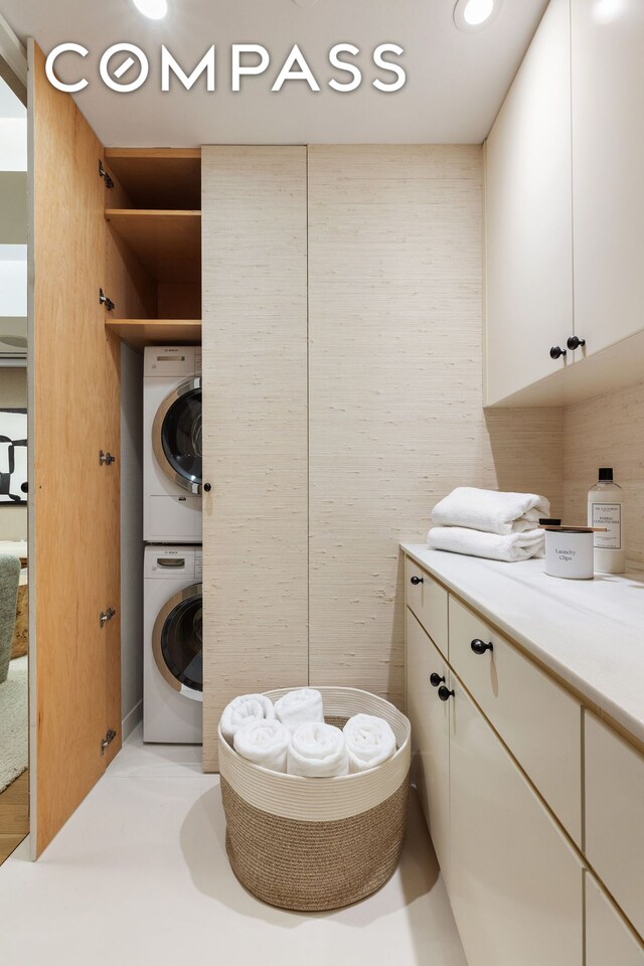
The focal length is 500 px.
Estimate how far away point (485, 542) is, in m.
1.57
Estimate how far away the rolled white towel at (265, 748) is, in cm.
141.0
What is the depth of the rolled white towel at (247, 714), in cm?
166.6
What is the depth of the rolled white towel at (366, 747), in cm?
146.9
